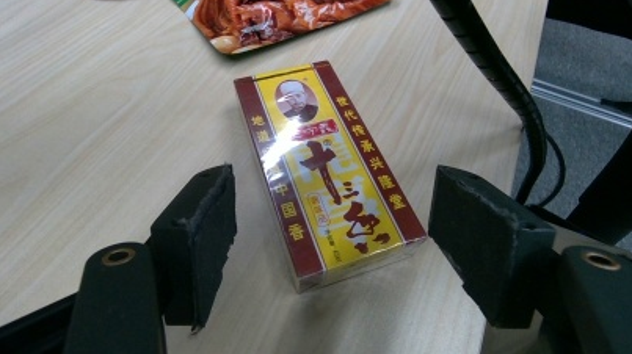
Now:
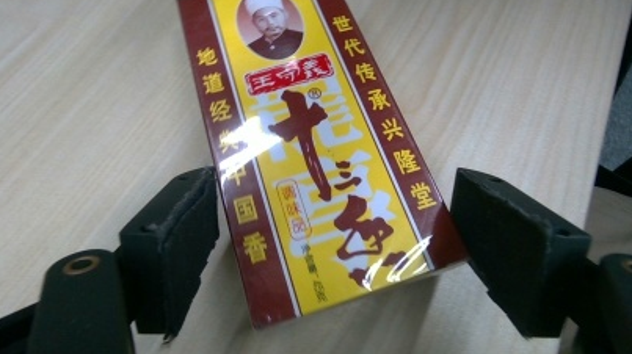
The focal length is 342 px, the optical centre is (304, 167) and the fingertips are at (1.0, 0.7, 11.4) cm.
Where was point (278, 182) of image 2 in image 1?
[308, 194]
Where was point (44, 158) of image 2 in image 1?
[139, 184]
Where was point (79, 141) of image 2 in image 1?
[162, 174]
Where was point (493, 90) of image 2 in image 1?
[441, 143]
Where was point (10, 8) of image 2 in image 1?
[111, 87]
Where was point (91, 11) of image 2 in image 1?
[167, 89]
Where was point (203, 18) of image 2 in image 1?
[253, 96]
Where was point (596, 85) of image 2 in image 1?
[508, 139]
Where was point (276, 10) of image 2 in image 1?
[300, 92]
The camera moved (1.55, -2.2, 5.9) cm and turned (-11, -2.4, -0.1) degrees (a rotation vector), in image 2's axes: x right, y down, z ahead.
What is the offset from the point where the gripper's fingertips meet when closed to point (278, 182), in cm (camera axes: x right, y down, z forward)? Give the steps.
Match in image 1: (308, 194)
Lens distortion: small
Corrected for the turn = (308, 194) rotated by (11, 2.4, 0.1) degrees = (322, 128)
Disparity in y = 128 - 182 = -54 px
Pixels from centre = 128 - 167 = -39 px
Depth = (focal length * move down - pixels from centre * move ahead) / disparity = (342 * (-2.2) - (-39) * 5.9) / (-54) = (-752.4 - (-230.1)) / (-54) = -522.3 / (-54) = 9.7 cm
Right of the camera = (x - centre x) * depth / focal length = (278 - 304) * 9.7 / 342 = -0.7 cm
Down from the camera = (y - centre y) * depth / focal length = (182 - 167) * 9.7 / 342 = 0.4 cm
Offset = (right, down, depth) - fingertips = (-0.7, 0.4, 9.7) - (1.0, 0.7, 11.4) = (-1.7, -0.3, -1.7) cm
Is that point where the fingertips would close? yes
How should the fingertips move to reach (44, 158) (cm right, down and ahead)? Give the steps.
Match in image 1: (139, 184)
Lens distortion: small
Corrected for the turn = (139, 184) rotated by (11, 2.4, 0.1) degrees = (155, 118)
Disparity in x = 155 - 44 = 111 px
Pixels from centre = 155 - 304 = -149 px
Depth = (focal length * move right - pixels from centre * move ahead) / disparity = (342 * 1.55 - (-149) * 5.9) / 111 = (530.1 - (-879.1)) / 111 = 1409.2 / 111 = 12.7 cm
Right of the camera = (x - centre x) * depth / focal length = (44 - 304) * 12.7 / 342 = -9.7 cm
Down from the camera = (y - centre y) * depth / focal length = (158 - 167) * 12.7 / 342 = -0.3 cm
Offset = (right, down, depth) - fingertips = (-9.7, -0.3, 12.7) - (1.0, 0.7, 11.4) = (-10.7, -1.0, 1.3) cm
Is that point where the fingertips would close? no
